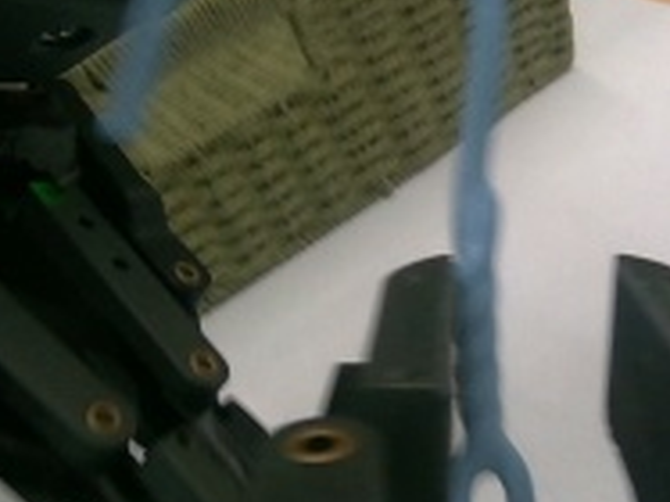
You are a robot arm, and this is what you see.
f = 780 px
How far back from the lens is the point at (77, 439)? Answer in a sentence.

The point at (77, 439) sits 11.6 centimetres from the camera.

If you measured from the camera, would the point at (281, 392) or the point at (241, 274) be closer? Answer in a sentence.

Of the two, the point at (281, 392) and the point at (241, 274), the one nearest the camera is the point at (281, 392).

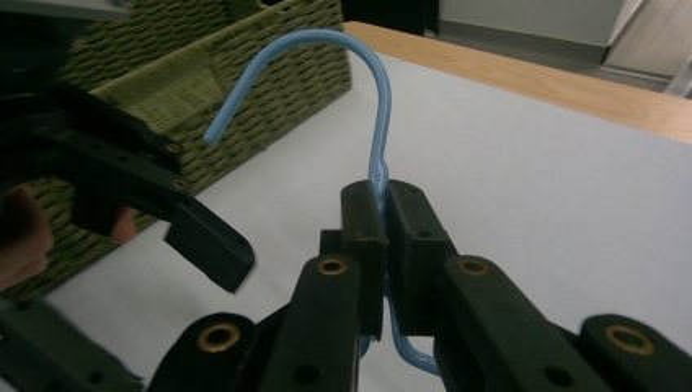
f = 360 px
How far back from the lens is the point at (421, 123)? Answer in a sentence.

The point at (421, 123) sits 35.9 centimetres from the camera.

If you measured from the camera, would the point at (142, 183) or the point at (128, 312) be closer? Answer in a sentence.

Of the two, the point at (142, 183) and the point at (128, 312), the one nearest the camera is the point at (142, 183).

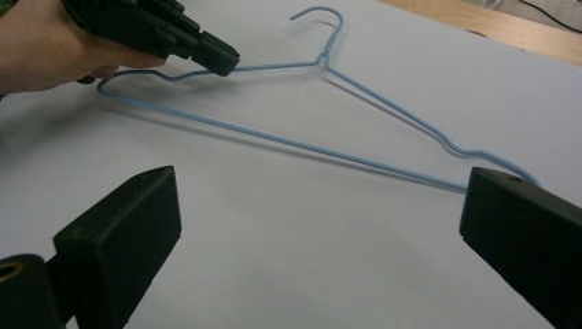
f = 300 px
How far back from the lens is the point at (581, 163)? Answer in a sentence.

The point at (581, 163) sits 24.5 centimetres from the camera.

If you measured from the camera, would the point at (262, 41) or the point at (218, 181) be closer? Answer in a sentence.

Of the two, the point at (262, 41) and the point at (218, 181), the one nearest the camera is the point at (218, 181).

